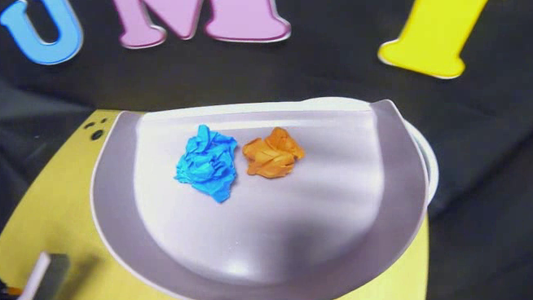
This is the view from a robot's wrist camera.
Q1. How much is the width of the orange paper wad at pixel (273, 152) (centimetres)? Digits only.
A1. 4.2

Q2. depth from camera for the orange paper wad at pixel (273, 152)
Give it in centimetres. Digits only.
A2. 17.8

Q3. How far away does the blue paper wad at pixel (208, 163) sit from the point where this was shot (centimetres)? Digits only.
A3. 17.5

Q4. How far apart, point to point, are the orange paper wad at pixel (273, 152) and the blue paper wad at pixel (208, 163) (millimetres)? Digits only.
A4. 45

